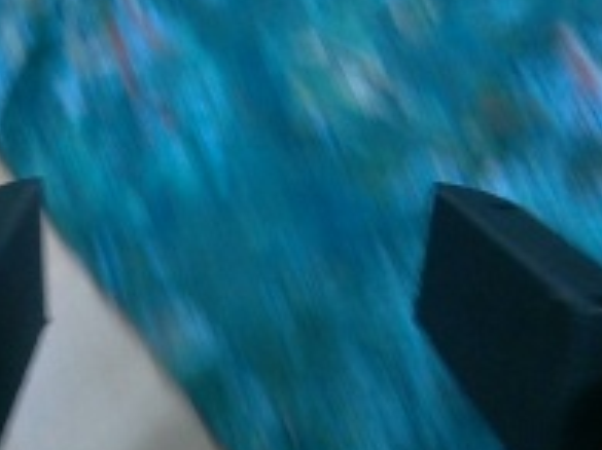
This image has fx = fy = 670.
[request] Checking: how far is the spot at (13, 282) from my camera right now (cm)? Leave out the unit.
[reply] 8.0
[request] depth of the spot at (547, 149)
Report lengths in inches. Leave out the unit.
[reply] 7.1
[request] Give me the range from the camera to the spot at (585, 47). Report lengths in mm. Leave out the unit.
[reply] 202
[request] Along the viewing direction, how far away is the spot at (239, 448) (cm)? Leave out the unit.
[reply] 13.3
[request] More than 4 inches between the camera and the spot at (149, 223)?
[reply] yes
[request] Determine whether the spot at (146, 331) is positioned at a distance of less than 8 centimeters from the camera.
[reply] no
